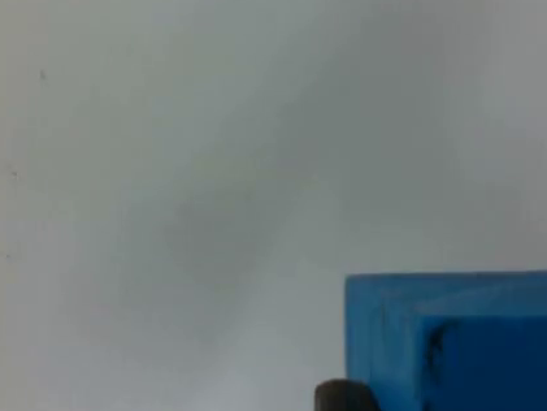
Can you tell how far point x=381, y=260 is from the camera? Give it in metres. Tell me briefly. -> 0.246 m, roughly.
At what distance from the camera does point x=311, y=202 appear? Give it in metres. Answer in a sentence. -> Point x=311, y=202 sits about 0.244 m away.
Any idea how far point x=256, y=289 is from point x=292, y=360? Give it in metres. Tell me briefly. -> Best guess: 0.024 m.
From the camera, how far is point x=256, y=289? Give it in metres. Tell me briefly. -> Close to 0.241 m.
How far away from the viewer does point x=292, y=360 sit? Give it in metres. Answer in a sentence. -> Point x=292, y=360 sits about 0.242 m away.
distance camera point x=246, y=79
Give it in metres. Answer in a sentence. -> It's roughly 0.244 m from the lens.
